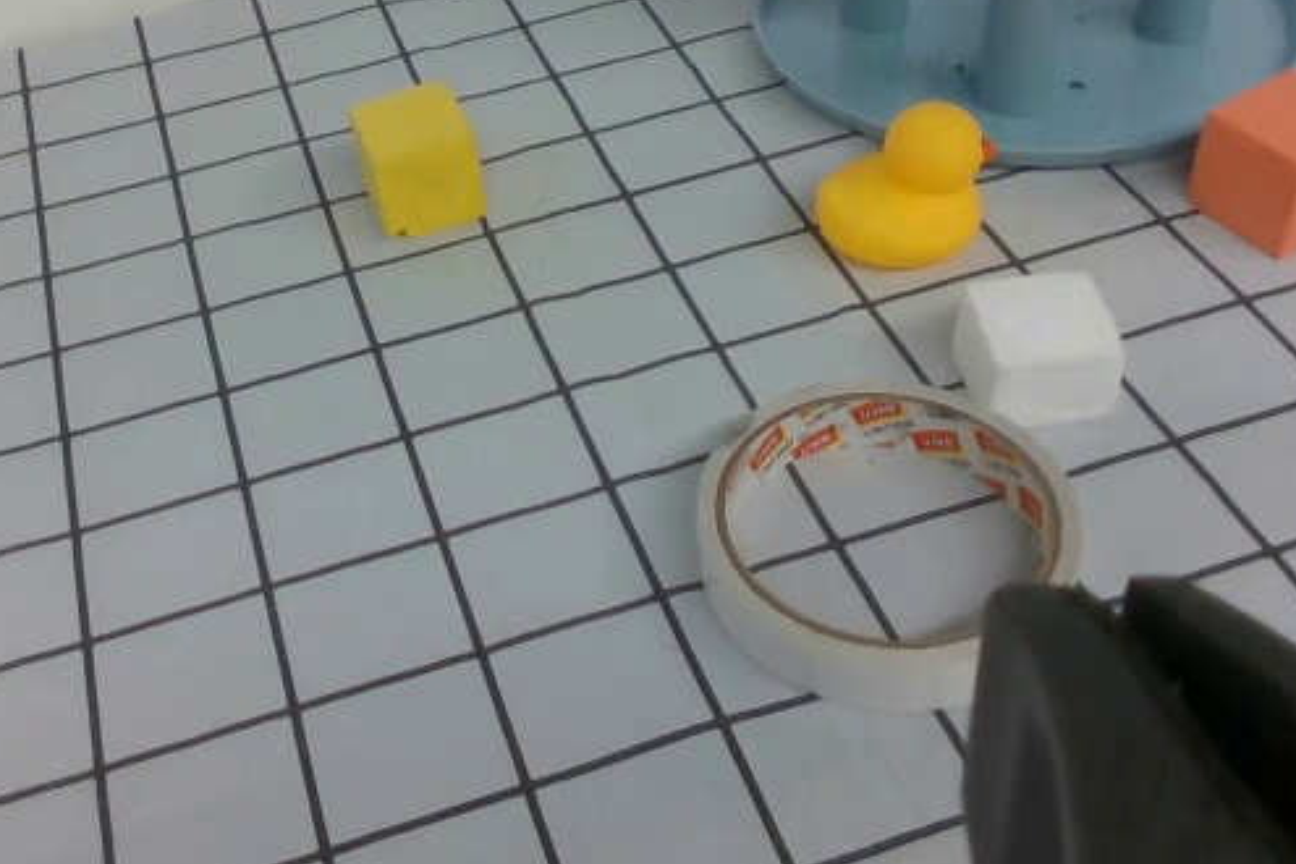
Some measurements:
If the yellow duck seen at (901, 210) shifted slightly left in the frame, would the horizontal distance between the yellow duck seen at (901, 210) and the yellow cube seen at (420, 158) shrink? Format: JSON
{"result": "yes"}
Tap the yellow duck seen at (901, 210) on its side nearest the yellow cube seen at (420, 158). Does it scoot left or right as the camera sees it? Format: JSON
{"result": "right"}
To put the teal stand seen at (1019, 48) at the image centre by turning the camera, should the camera turn left or right? Format: JSON
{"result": "right"}
Counting pixel columns from the left edge, does the teal stand seen at (1019, 48) come before the middle column? Format: JSON
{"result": "no"}
